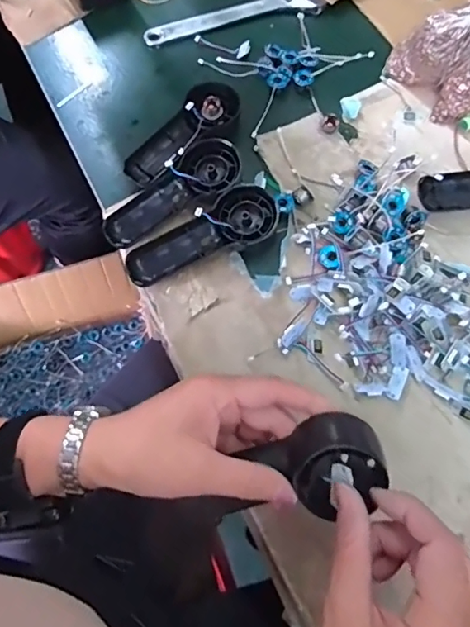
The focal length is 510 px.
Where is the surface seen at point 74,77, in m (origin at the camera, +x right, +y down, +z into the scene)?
(-0.195, -0.287, 0.567)

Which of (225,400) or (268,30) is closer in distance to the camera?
(225,400)

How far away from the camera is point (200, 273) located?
1.599 feet

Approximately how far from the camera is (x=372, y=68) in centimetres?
55.8

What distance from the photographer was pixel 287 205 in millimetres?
497

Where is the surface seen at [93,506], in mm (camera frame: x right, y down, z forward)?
(-158, 210, 591)

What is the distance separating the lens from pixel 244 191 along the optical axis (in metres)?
0.480

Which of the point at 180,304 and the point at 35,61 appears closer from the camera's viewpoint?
the point at 180,304

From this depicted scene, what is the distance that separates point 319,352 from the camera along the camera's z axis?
1.512 feet

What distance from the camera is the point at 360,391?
17.70 inches

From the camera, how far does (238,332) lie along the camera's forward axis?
47.1 cm

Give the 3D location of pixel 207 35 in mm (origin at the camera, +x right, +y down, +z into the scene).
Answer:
(-33, -346, 584)

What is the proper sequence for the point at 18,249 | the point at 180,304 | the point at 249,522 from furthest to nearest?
the point at 18,249
the point at 180,304
the point at 249,522

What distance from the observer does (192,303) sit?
0.477 meters

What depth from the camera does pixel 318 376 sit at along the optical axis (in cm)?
46.0

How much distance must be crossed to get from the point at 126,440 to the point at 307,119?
0.394 meters

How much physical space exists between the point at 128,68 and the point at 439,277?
16.92 inches

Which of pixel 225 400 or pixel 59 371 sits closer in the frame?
pixel 225 400

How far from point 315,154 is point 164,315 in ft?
0.772

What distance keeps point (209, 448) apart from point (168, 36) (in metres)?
0.498

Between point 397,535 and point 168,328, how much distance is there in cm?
24.1

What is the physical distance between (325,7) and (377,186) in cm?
27.7

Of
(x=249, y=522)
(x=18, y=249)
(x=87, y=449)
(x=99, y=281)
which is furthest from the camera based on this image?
(x=18, y=249)
